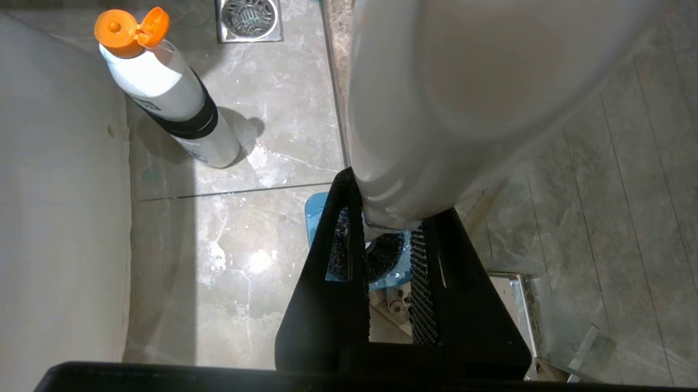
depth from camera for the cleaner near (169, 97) 30.6 centimetres.
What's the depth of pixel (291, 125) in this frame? 53.3 centimetres.
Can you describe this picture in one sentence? A black gripper is at a large white object above a grey tiled floor, with a white bottle with an open orange cap and a metal floor drain nearby.
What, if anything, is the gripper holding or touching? It seems to be holding the lower end of a large, smooth white object.
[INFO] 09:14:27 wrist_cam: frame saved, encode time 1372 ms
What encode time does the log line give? 1372 ms
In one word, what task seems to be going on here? Cleaning
